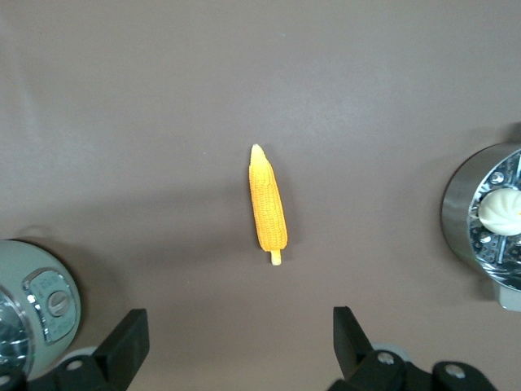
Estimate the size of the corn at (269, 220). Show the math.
Physical span ≈ 21.2 cm
Opposite edges: (257, 145), (277, 264)
Apparent span = √((277 − 257)² + (264 − 145)²) = 121 px
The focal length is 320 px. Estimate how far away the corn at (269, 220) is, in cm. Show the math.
Depth = focal length × physical span ÷ apparent span = 320 × 21.2 ÷ 121 = 56.1 cm
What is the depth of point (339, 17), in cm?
50.1
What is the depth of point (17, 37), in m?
0.522
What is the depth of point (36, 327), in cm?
47.4
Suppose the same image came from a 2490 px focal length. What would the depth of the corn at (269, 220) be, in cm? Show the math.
Depth = focal length × physical span ÷ apparent span = 2490 × 21.2 ÷ 121 = 436.3 cm
